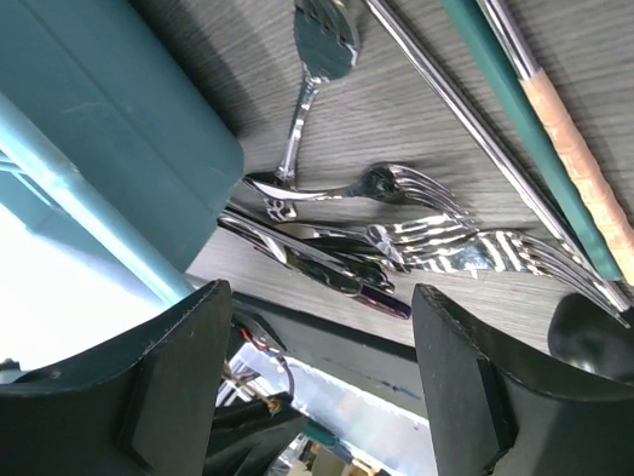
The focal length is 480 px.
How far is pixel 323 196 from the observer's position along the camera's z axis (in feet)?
0.796

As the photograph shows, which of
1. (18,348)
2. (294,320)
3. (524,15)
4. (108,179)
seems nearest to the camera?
(524,15)

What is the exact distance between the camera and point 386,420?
1.811ft

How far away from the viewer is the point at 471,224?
0.191 m

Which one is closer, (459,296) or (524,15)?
(524,15)

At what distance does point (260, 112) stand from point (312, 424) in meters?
0.824

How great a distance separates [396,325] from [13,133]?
24.8cm

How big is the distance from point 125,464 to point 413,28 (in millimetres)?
130

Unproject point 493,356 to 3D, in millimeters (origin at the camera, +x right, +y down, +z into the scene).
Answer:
(31, 21, 83)

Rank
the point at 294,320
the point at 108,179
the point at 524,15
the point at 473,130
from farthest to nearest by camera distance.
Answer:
the point at 294,320, the point at 108,179, the point at 473,130, the point at 524,15

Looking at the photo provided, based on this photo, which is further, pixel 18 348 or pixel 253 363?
pixel 253 363

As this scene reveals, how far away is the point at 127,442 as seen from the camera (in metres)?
0.073

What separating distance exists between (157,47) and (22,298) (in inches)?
27.98

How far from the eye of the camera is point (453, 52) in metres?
0.136

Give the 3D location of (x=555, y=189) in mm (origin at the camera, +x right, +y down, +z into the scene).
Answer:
(73, -15, 141)

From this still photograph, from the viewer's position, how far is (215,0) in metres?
0.185

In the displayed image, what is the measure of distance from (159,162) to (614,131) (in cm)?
15.8

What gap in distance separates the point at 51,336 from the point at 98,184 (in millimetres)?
751

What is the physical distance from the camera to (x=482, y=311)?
0.239 m

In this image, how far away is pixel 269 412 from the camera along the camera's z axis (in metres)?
0.300

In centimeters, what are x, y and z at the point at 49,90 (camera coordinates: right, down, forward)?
(-9.1, -5.0, 16.0)

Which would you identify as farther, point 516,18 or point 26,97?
point 26,97

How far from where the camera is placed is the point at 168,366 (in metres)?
0.090
